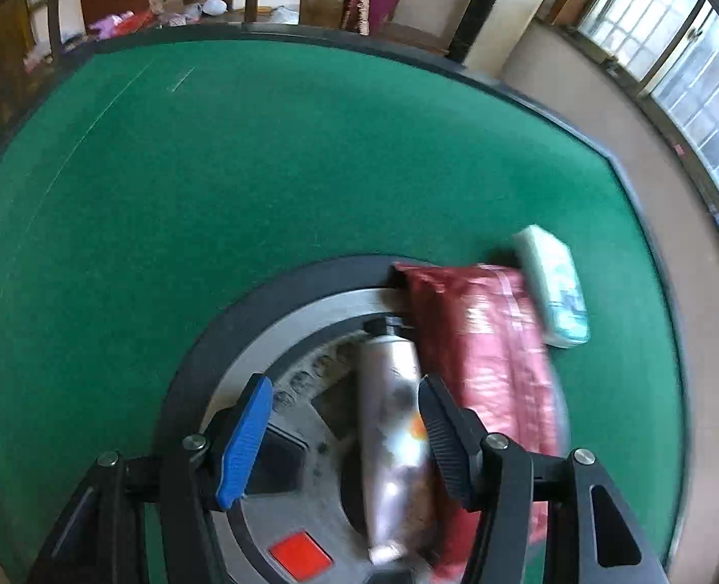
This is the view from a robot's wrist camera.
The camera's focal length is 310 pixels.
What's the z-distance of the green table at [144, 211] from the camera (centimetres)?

14.4

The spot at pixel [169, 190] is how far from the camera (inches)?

6.0

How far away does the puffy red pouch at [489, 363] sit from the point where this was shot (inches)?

5.1

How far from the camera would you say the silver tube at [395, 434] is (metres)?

0.116

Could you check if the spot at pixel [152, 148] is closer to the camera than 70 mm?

no

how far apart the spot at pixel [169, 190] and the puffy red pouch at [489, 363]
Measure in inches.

7.7

